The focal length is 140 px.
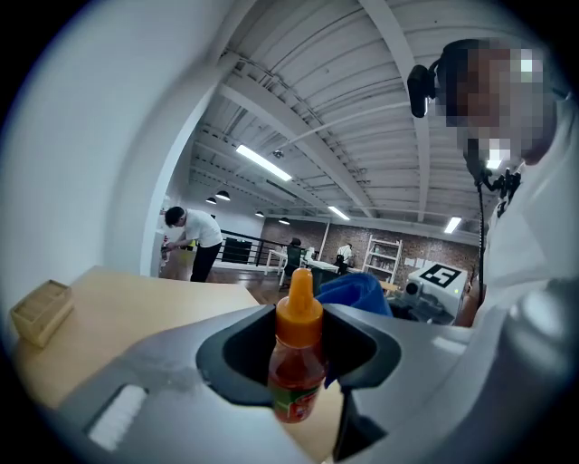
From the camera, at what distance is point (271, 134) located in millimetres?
2244

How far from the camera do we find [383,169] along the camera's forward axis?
7.447ft

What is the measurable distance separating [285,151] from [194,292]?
2974 mm

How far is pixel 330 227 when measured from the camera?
566.6 centimetres

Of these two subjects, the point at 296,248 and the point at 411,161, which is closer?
the point at 411,161

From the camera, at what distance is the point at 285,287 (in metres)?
3.223

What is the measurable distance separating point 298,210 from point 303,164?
2800 millimetres

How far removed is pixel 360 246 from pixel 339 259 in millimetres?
1223

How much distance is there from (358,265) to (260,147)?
183.83 inches

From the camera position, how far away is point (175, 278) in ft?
6.435

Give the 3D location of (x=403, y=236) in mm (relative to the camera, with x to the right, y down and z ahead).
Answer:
(3610, 111, 3680)

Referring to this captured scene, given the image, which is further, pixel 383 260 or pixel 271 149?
pixel 383 260

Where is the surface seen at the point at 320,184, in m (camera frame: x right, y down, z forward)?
(0.849, -1.444, 3.837)

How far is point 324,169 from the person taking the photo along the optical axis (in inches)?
94.44

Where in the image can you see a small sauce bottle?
(298, 363)

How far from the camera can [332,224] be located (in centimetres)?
565.9

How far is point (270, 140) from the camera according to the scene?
2.417 m

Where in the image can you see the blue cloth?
(355,294)

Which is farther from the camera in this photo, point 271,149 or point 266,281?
point 266,281
